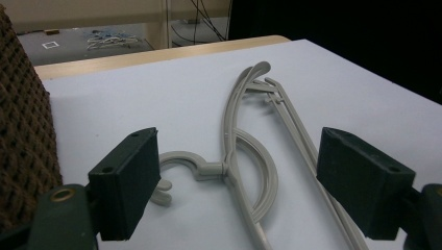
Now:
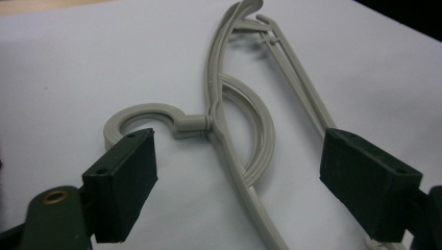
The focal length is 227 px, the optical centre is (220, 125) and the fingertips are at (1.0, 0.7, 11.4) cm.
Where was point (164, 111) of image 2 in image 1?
[189, 158]
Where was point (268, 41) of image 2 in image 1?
[274, 100]
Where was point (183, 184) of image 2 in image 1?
[202, 219]
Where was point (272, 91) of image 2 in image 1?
[277, 142]
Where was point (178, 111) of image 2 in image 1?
[201, 159]
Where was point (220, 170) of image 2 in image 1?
[233, 209]
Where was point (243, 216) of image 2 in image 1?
[251, 248]
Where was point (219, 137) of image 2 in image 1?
[232, 180]
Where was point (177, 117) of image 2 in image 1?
[200, 163]
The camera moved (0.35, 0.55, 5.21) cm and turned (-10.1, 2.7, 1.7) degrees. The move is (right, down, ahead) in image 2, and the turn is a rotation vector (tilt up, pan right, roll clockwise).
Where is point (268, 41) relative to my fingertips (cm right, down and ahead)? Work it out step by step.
In image 1: (274, 100)
Lens distortion: small
Without the rotation = (274, 100) rotated by (10.1, -2.7, -1.7) degrees = (263, 57)
Disparity in y = 57 − 41 = 16 px
Pixels from centre = 57 − 125 = -68 px
Depth = (focal length × move down − pixels from centre × move ahead) ÷ disparity = (227 × 0.55 − (-68) × 5.21) ÷ 16 = (124.85 − (-354.28)) ÷ 16 = 479.13 ÷ 16 = 29.9 cm
Right of the camera = (x − centre x) × depth ÷ focal length = (268 − 220) × 29.9 ÷ 227 = 6.3 cm
Down from the camera = (y − centre y) × depth ÷ focal length = (41 − 125) × 29.9 ÷ 227 = -11.1 cm
Offset = (right, down, depth) − fingertips = (6.3, -11.1, 29.9) − (1.0, 0.7, 11.4) = (5.3, -11.8, 18.5) cm
Is that point where the fingertips would close? no
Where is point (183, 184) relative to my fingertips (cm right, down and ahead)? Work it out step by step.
In image 1: (202, 219)
Lens distortion: small
Without the rotation = (202, 219) rotated by (10.1, -2.7, -1.7) degrees = (195, 176)
Disparity in x = 195 − 183 = 12 px
Pixels from centre = 195 − 220 = -25 px
Depth = (focal length × move right − pixels from centre × move ahead) ÷ disparity = (227 × 0.35 − (-25) × 5.21) ÷ 12 = (79.45 − (-130.25)) ÷ 12 = 209.7 ÷ 12 = 17.5 cm
Right of the camera = (x − centre x) × depth ÷ focal length = (183 − 220) × 17.5 ÷ 227 = -2.9 cm
Down from the camera = (y − centre y) × depth ÷ focal length = (184 − 125) × 17.5 ÷ 227 = 4.5 cm
Offset = (right, down, depth) − fingertips = (-2.9, 4.5, 17.5) − (1.0, 0.7, 11.4) = (-3.9, 3.8, 6.1) cm
Is that point where the fingertips would close? no
